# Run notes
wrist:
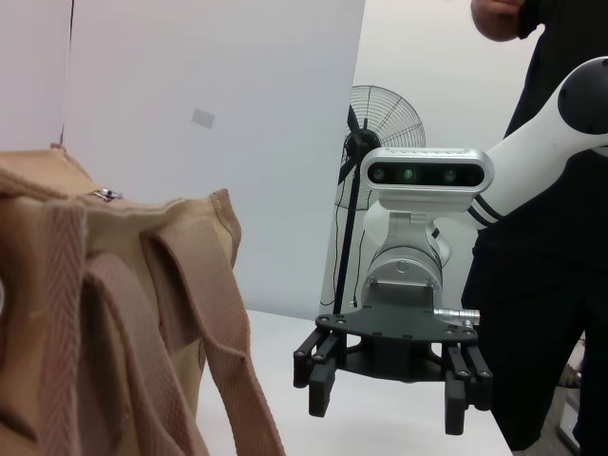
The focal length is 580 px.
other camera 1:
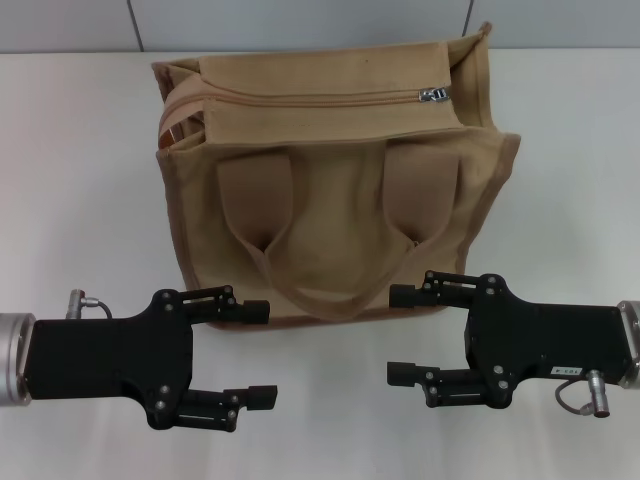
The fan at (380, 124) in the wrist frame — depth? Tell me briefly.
Maybe 240.7 centimeters.
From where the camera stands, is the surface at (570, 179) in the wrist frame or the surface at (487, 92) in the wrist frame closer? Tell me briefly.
the surface at (570, 179) in the wrist frame
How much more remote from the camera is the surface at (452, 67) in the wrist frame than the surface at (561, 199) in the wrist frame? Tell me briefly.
Approximately 147.1 centimeters.
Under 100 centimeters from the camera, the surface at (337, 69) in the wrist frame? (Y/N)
Y
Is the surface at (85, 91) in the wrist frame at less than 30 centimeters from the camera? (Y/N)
N
